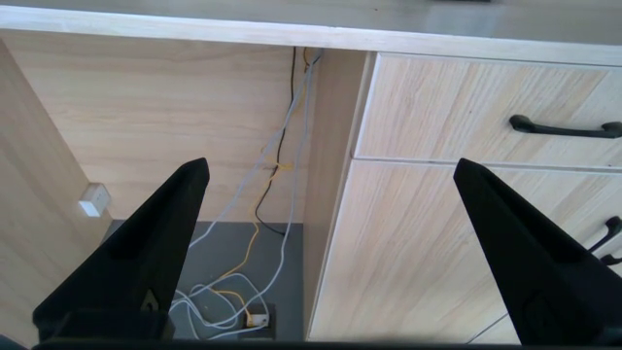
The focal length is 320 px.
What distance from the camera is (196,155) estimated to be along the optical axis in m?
1.020

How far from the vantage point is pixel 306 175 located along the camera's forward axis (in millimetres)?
1069

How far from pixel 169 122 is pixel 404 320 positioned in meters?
0.797

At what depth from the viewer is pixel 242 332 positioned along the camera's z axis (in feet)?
3.369

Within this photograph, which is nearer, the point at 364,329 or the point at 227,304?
the point at 364,329

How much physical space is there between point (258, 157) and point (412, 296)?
24.51 inches

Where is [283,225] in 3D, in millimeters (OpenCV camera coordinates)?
(-110, 142, 1244)

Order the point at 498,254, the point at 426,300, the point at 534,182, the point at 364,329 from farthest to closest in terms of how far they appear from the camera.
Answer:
the point at 364,329 → the point at 426,300 → the point at 534,182 → the point at 498,254

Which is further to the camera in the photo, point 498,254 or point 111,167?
point 111,167

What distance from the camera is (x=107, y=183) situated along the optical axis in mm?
1104

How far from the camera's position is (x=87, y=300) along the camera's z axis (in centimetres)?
6.9

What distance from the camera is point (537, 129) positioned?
0.995 ft

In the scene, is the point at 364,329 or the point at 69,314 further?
the point at 364,329

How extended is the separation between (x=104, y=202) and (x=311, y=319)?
85.0 centimetres

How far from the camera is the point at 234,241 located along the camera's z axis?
119.6 centimetres

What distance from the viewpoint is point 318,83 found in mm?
754

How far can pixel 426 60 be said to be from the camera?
0.264 meters

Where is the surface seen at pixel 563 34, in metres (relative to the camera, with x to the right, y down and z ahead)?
(0.202, -0.125, 0.264)

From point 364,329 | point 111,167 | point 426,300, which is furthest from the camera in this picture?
point 111,167

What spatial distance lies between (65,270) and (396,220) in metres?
1.079

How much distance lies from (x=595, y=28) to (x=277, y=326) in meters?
1.017

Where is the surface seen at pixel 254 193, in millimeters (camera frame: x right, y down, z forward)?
(-203, 22, 1143)

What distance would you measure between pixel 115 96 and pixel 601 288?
1.028 meters
